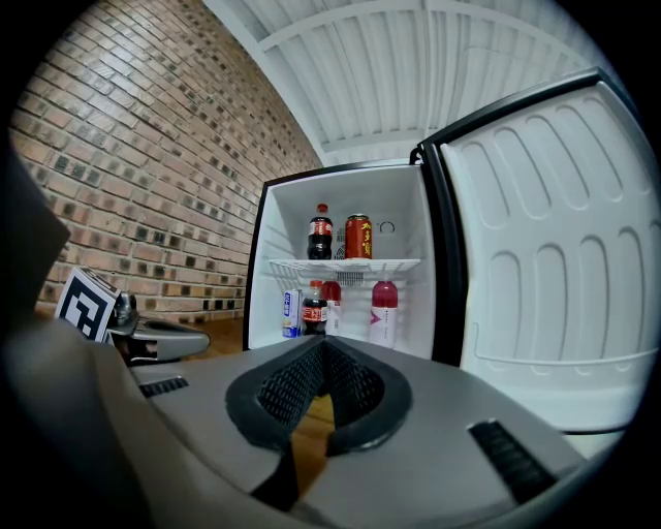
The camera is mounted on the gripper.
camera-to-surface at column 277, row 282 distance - 413 mm
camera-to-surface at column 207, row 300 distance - 569 mm
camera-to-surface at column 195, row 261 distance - 528 mm
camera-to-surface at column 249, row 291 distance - 339 mm
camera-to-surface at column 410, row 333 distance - 321 mm
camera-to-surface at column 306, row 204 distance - 436 mm
